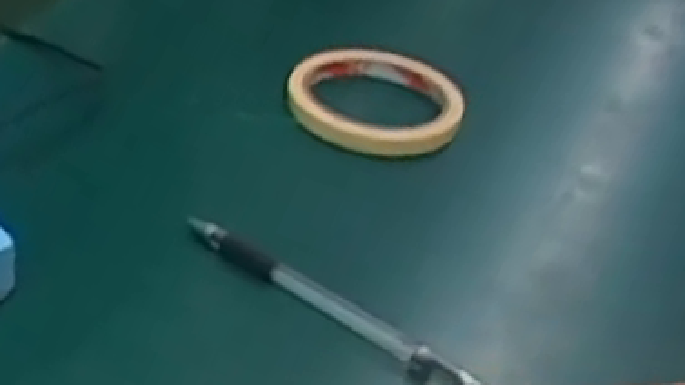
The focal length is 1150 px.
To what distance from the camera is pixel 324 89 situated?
66.6 cm

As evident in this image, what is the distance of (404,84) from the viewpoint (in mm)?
668

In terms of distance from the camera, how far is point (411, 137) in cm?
59.9

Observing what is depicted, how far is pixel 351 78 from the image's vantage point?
0.665m

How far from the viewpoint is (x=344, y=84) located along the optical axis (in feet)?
2.186

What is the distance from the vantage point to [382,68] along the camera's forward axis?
0.662 meters
